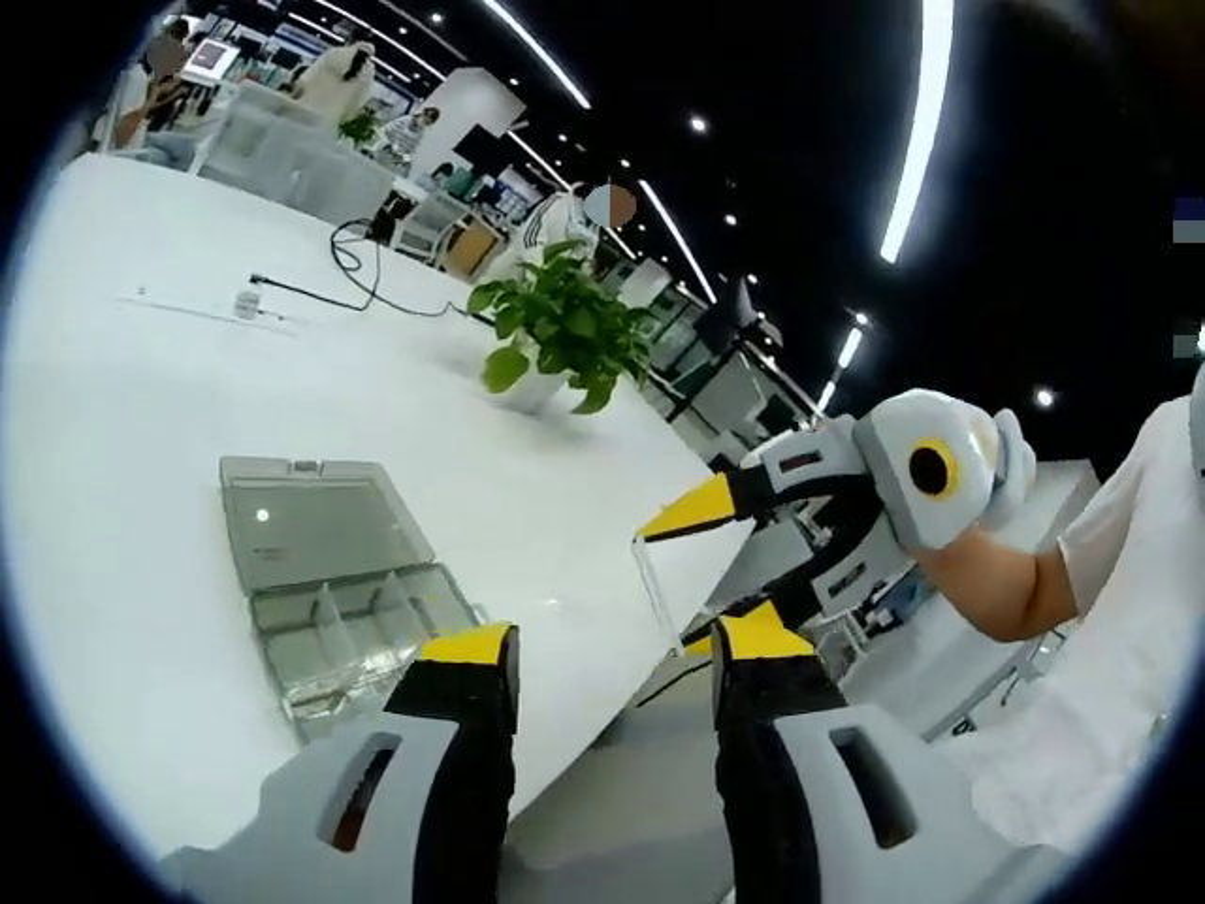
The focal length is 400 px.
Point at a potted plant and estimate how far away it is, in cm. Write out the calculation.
Location: (567, 330)
Edges: (482, 380), (620, 302)
Apparent size = sqrt((620 - 482)^2 + (380 - 302)^2) = 159 px
Actual size: about 27.4 cm
Distance = focal length * actual size / apparent size = 400 * 27.4 / 159 = 68.9 cm
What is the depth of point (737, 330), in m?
2.071
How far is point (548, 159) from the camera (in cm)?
481.1
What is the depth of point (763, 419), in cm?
544.2
